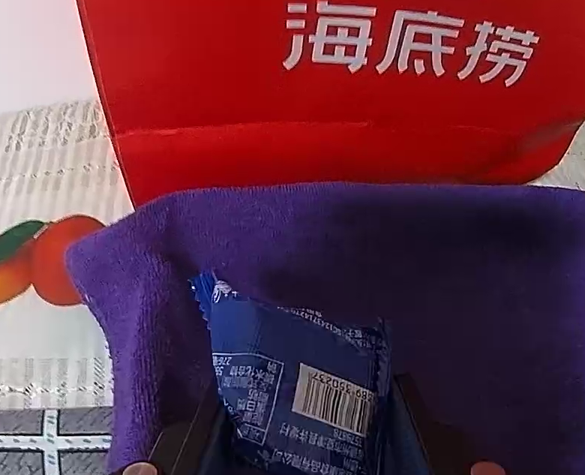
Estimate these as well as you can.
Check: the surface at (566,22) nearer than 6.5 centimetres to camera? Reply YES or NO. NO
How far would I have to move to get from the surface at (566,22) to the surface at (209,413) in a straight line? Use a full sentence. Between the surface at (566,22) and the surface at (209,413), the distance is 17.8 centimetres.
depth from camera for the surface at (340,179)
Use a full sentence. The distance between the lens and the surface at (340,179) is 19.4 centimetres.
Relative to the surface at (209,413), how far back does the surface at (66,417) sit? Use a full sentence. How much farther the surface at (66,417) is than the surface at (209,413) from the camera: 5.1 centimetres.
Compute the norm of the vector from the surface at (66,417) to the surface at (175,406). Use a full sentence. The 3D distance between the surface at (66,417) and the surface at (175,406) comes to 5.3 centimetres.
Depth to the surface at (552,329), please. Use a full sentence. From where the picture was taken, the surface at (552,329) is about 17.7 centimetres away.
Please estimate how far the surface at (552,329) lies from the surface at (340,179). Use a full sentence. The 3D distance between the surface at (552,329) and the surface at (340,179) comes to 11.5 centimetres.
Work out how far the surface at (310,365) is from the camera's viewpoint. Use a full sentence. The camera sees the surface at (310,365) at a depth of 10.2 centimetres.
